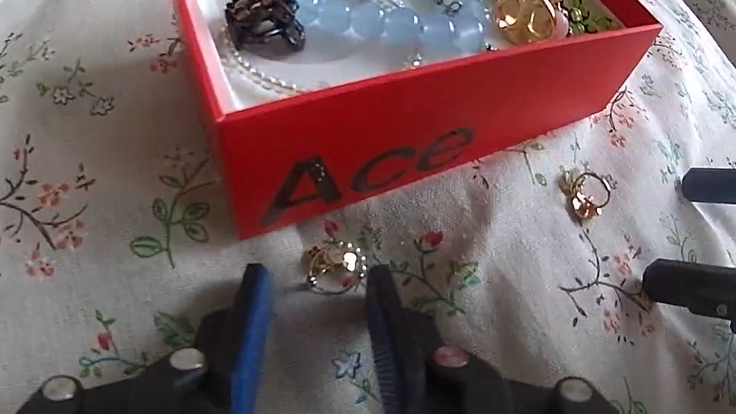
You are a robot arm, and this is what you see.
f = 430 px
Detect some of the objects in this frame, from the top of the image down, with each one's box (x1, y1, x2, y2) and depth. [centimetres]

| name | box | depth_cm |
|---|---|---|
| gold ring | [564, 171, 611, 222] | 14.4 |
| gold ring | [305, 241, 367, 296] | 12.8 |

